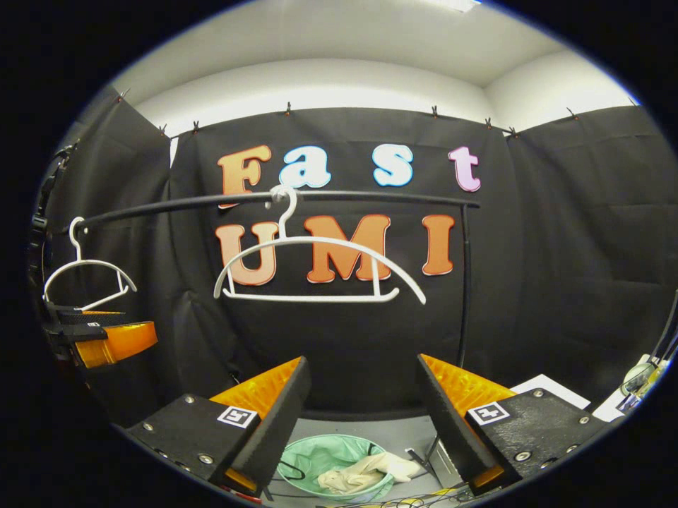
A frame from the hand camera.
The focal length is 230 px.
- distance camera the spot at (491, 369)
Answer in centimeters.
- about 110.5 cm
- depth of the spot at (497, 163)
Answer in centimeters.
- about 101.7 cm
- I want to know how far the spot at (458, 172) is from the camera. Answer in centimeters.
- about 102.6 cm
- What distance separates the spot at (441, 102) from the camera? Answer in centimeters.
- about 103.7 cm
- What's the distance to the spot at (201, 293) from the camera position? Answer in centimeters.
- about 106.5 cm
